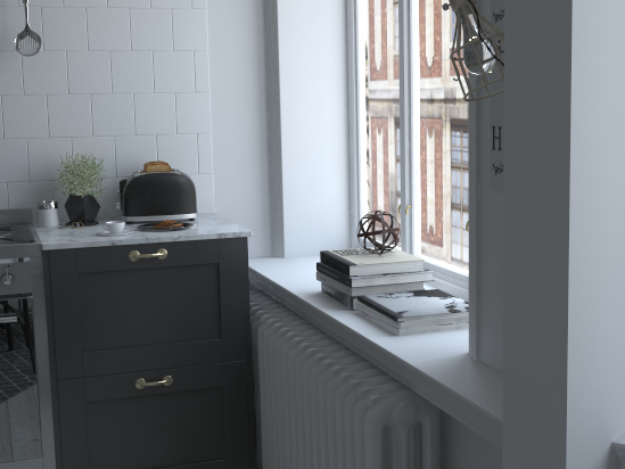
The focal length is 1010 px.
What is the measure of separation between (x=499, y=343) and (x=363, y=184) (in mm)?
1892

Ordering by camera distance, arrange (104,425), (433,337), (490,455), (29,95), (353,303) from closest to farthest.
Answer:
(490,455) < (433,337) < (353,303) < (104,425) < (29,95)

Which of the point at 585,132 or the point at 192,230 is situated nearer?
the point at 585,132

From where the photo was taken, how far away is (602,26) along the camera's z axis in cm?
177

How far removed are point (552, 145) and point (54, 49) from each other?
270 cm

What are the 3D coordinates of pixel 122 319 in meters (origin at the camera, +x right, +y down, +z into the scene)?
(-0.66, 0.30, 3.56)

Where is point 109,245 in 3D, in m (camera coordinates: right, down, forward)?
(-0.69, 0.04, 3.50)

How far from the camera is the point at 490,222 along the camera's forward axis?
8.04 feet

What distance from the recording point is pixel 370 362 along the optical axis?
2.98m

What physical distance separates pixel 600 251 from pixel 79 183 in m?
2.49

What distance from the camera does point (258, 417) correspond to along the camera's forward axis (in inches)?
149

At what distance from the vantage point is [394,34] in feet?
12.6

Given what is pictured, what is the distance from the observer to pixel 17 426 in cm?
349

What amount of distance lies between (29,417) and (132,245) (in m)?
0.68

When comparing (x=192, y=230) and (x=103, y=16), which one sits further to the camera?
(x=103, y=16)

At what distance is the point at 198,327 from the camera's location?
12.0ft

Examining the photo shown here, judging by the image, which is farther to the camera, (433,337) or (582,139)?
(433,337)

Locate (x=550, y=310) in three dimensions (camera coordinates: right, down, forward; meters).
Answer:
(0.42, 0.13, 1.78)

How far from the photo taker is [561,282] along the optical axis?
1.76 metres

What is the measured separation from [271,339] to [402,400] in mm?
953

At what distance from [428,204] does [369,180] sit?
60cm

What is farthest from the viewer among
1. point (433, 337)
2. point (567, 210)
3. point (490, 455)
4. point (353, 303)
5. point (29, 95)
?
point (29, 95)

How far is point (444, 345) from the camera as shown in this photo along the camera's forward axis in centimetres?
271
